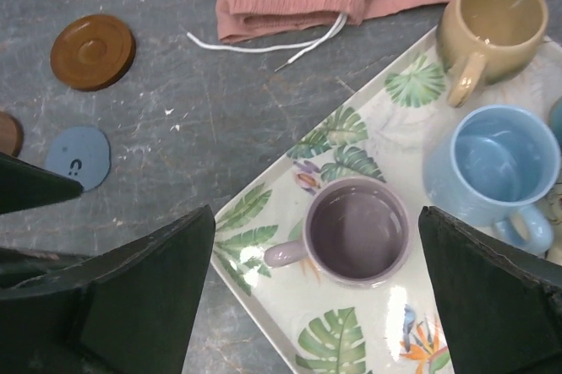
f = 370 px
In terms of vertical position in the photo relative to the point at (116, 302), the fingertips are further up.
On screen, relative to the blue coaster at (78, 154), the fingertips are lower.
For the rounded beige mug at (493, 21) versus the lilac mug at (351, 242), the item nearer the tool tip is the lilac mug.
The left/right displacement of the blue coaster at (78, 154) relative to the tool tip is 291 millimeters to the left.
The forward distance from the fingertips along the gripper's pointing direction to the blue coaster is 214 millimeters.
